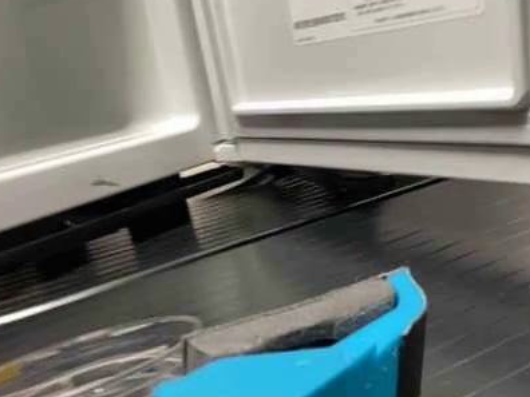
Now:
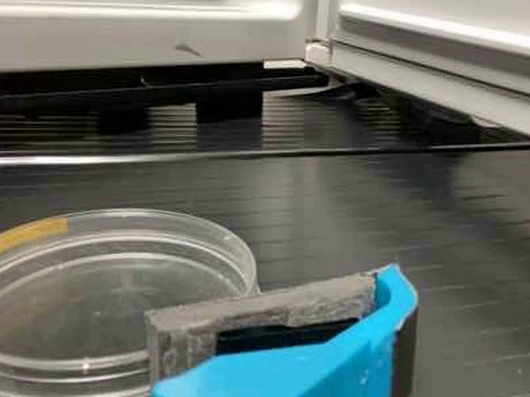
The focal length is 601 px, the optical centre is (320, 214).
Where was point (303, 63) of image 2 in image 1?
[216, 163]
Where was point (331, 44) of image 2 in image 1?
[236, 141]
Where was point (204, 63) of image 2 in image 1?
[123, 190]
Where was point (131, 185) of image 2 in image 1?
[81, 321]
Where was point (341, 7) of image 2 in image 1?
[235, 107]
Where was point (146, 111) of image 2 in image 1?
[82, 248]
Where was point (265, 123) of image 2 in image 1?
[197, 227]
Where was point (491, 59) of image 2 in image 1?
[369, 120]
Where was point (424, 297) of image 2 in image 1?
hidden
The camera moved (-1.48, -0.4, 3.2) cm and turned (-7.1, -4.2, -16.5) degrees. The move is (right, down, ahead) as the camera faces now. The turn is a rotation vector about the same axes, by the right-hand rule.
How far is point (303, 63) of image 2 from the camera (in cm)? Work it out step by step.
Same point in image 1: (216, 163)
Lens distortion: small
Without the rotation = (216, 163) rotated by (7.1, 4.2, 16.5) degrees = (288, 67)
Parallax in x = 288 - 303 = -15 px
Pixels from centre = 288 - 320 = -32 px
Depth = (focal length * move right - pixels from centre * move ahead) / parallax = (601 * (-1.48) - (-32) * 3.2) / (-15) = (-889.48 - (-102.4)) / (-15) = -787.08 / (-15) = 52.5 cm
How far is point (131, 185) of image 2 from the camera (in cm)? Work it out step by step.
Same point in image 1: (81, 321)
Lens distortion: small
Without the rotation = (81, 321) rotated by (7.1, 4.2, 16.5) degrees = (122, 181)
Parallax in x = 122 - 131 = -9 px, too small to triangulate
Depth: about 32.0 cm
